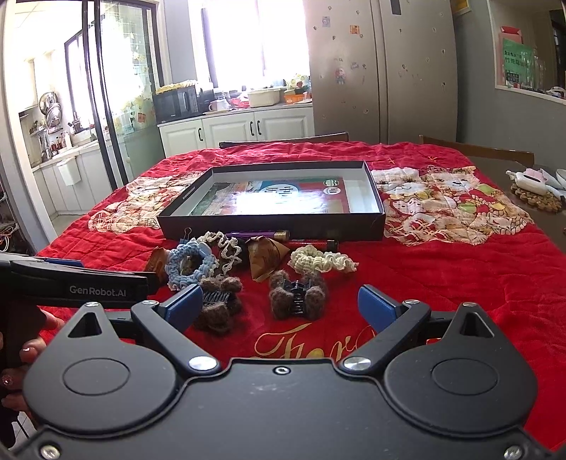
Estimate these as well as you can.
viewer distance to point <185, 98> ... 189.1 centimetres
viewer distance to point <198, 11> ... 184.3 centimetres
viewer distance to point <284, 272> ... 25.4 centimetres
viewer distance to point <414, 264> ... 27.2 centimetres
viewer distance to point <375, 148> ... 67.9 centimetres
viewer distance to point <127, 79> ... 177.5 centimetres
